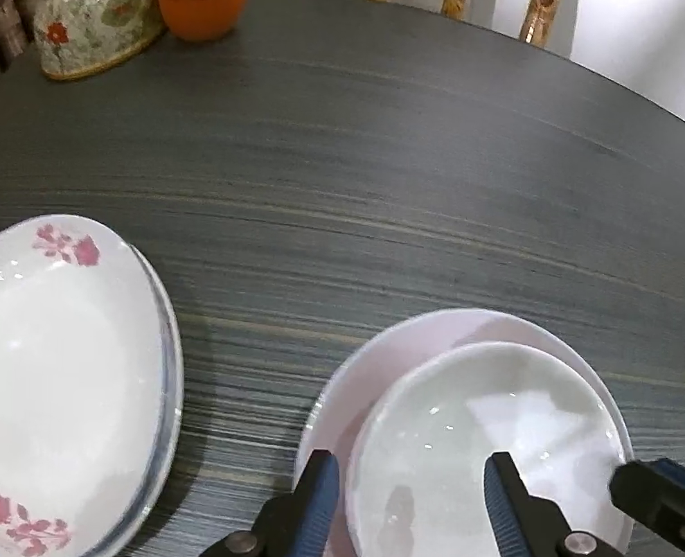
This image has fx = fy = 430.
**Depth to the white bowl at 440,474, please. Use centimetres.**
Around 13 centimetres.

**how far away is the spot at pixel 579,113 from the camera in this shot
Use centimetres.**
I'd estimate 35 centimetres.

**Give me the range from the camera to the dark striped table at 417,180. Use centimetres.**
28 centimetres or so.

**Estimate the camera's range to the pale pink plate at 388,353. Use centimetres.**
16 centimetres, roughly.

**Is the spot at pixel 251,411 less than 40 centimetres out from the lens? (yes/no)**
yes

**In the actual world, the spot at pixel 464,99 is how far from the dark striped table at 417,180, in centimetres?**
Roughly 11 centimetres.

